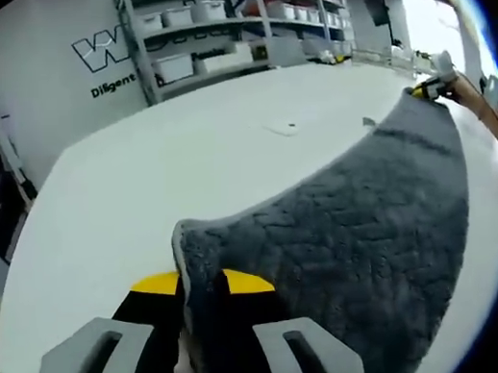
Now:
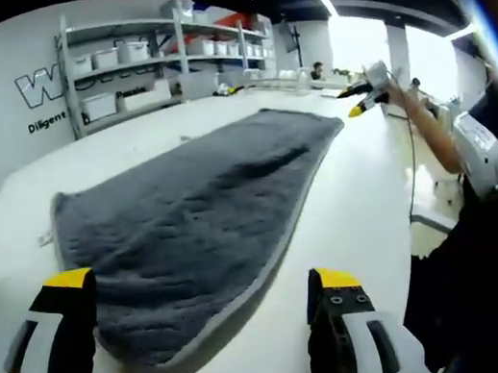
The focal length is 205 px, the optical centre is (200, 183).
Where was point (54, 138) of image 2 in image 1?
[122, 101]
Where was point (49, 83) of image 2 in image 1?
[113, 45]
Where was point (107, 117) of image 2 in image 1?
[184, 79]
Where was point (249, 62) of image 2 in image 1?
[330, 30]
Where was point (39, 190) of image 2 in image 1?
[110, 192]
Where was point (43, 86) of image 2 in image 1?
[106, 48]
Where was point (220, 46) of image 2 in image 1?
[300, 11]
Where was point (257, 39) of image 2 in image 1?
[333, 8]
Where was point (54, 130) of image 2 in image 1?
[122, 93]
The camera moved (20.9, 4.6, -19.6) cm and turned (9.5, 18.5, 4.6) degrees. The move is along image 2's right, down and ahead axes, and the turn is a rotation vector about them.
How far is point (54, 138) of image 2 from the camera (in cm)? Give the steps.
In image 1: (122, 101)
Lens distortion: too large to triangulate
Estimated depth ≈ 202.8 cm
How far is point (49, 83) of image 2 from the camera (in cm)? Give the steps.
In image 1: (113, 45)
Lens distortion: too large to triangulate
Estimated depth ≈ 177.0 cm
